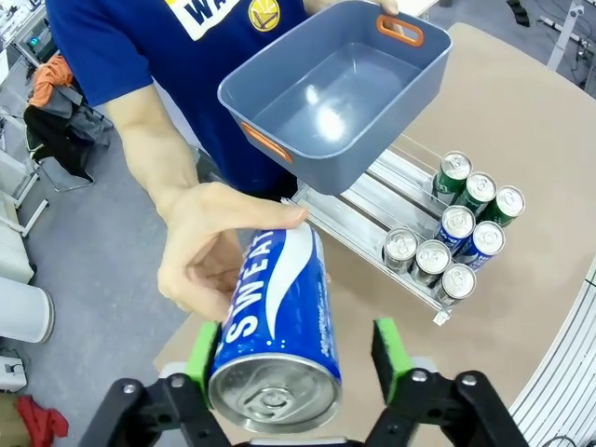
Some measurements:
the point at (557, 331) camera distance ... 47.9 centimeters
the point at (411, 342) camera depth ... 54.5 centimeters
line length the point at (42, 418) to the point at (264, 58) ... 243.9 centimeters
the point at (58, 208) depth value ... 205.6 centimeters
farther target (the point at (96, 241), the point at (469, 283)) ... The point at (96, 241)
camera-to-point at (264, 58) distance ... 40.3 centimeters
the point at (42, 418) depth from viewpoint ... 145.2 centimeters
